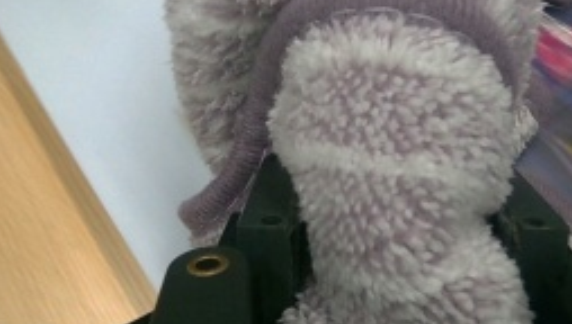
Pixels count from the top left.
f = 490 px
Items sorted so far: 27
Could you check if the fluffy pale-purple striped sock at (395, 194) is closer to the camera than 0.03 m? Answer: no
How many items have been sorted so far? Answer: 27 items
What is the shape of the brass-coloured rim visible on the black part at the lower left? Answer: Round, like a ring
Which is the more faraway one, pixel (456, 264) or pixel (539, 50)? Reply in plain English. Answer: Probably pixel (539, 50).
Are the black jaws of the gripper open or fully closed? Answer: The jaws are open, with fluffy fabric lying between them.
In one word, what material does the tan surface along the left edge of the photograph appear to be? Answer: Wood
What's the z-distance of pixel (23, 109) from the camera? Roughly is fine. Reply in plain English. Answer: About 0.20 m from the camera.
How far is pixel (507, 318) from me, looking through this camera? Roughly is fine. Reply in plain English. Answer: 0.06 m from the camera.
